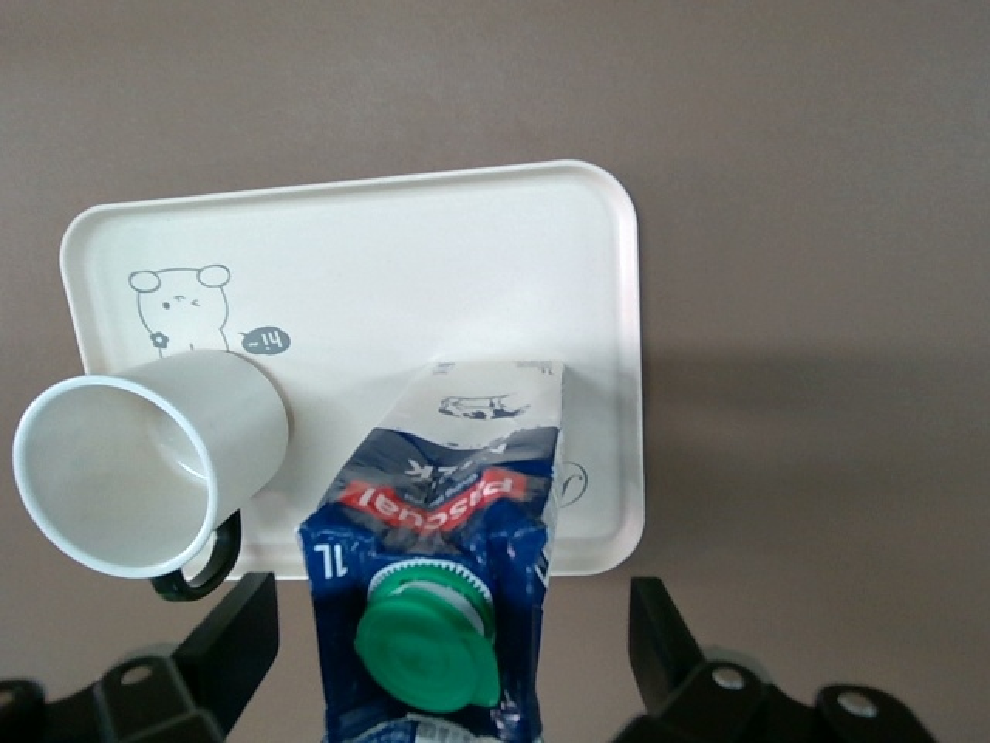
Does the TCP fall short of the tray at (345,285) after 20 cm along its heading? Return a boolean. false
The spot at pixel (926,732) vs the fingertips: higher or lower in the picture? lower
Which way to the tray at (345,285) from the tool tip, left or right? left
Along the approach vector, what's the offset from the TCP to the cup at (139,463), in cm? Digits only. 16.1
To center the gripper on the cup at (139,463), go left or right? left
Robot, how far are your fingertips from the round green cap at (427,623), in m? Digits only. 0.036
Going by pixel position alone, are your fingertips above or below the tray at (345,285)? below
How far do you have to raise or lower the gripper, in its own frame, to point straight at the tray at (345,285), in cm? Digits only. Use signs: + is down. -8.8
